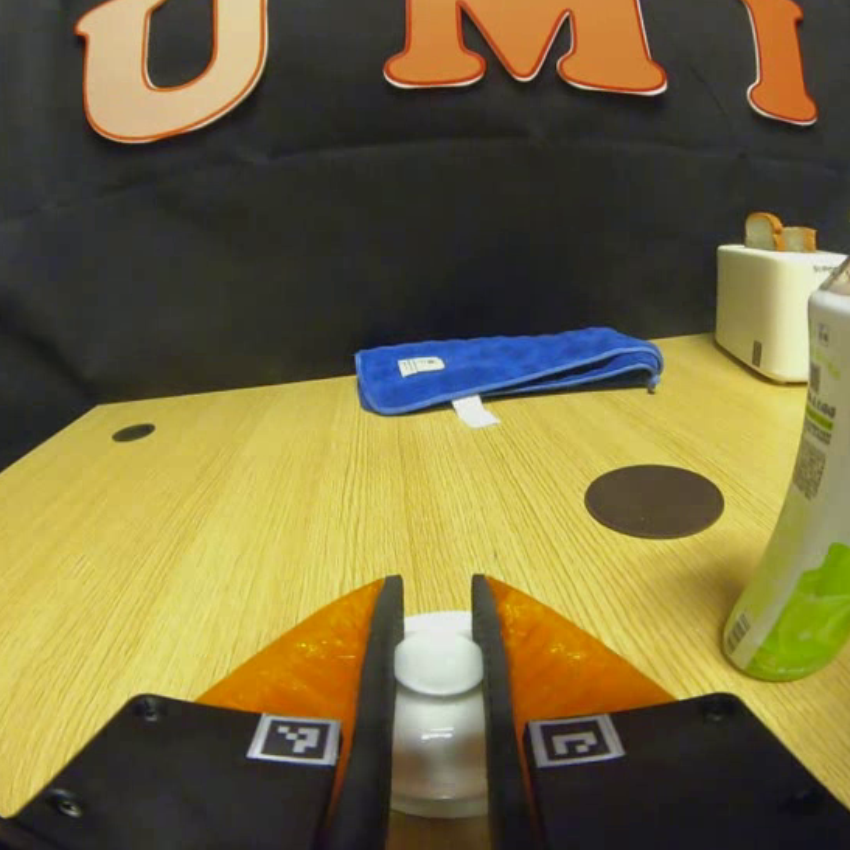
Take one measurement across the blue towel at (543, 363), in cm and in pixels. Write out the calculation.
Physical size ≈ 36.1 cm
Edge pixels: (357, 383), (659, 352)
Size in pixels = √((659 − 357)² + (383 − 352)²) = 304 px
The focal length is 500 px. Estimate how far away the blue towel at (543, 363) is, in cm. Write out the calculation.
Depth = focal length × physical size / size in pixels = 500 × 36.1 / 304 = 59.4 cm
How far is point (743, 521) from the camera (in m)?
0.265
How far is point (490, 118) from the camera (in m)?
0.527
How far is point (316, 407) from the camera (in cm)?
58.9
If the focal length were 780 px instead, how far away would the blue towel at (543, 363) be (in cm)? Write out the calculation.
Depth = focal length × physical size / size in pixels = 780 × 36.1 / 304 = 92.6 cm
